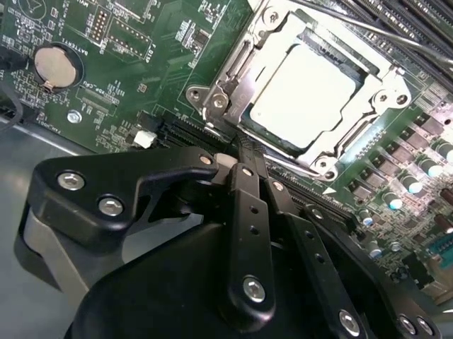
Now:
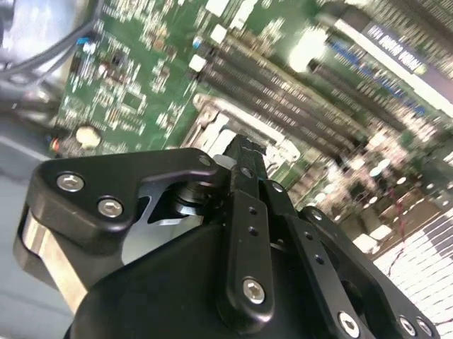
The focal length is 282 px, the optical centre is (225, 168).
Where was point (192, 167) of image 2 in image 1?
on the gripper
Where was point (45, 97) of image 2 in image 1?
out of view
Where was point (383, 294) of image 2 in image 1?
on the gripper
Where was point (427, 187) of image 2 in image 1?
out of view
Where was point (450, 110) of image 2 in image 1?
out of view
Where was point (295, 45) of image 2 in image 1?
out of view
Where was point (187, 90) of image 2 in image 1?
out of view
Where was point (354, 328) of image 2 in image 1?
on the gripper
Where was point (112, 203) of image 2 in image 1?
on the gripper
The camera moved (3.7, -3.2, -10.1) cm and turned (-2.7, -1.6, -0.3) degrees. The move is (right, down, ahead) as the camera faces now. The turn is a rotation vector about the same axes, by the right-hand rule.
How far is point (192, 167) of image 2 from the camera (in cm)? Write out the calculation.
Match in image 1: it moves with the camera, so can't triangulate
Depth by eye ≈ 10.3 cm
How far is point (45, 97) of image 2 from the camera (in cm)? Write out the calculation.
Match in image 1: out of view, so can't triangulate
Depth by eye ≈ 24.3 cm
